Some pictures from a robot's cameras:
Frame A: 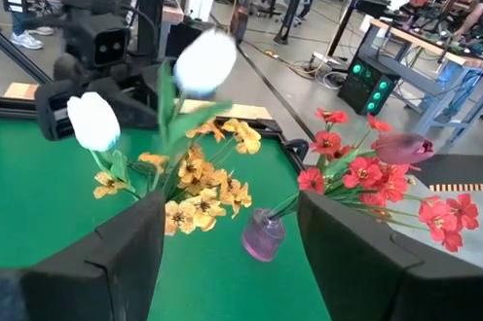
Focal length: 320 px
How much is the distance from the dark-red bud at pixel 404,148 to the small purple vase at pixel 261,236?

Looks like 28.4 cm.

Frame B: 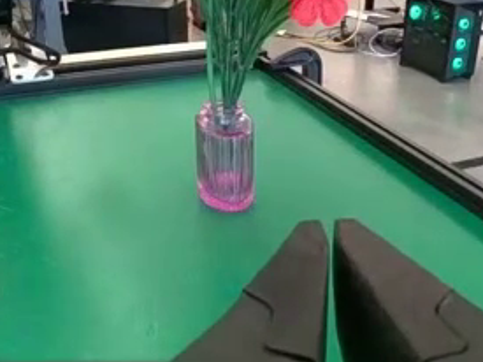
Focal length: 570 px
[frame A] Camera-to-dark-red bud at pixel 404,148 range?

Around 30.0 cm.

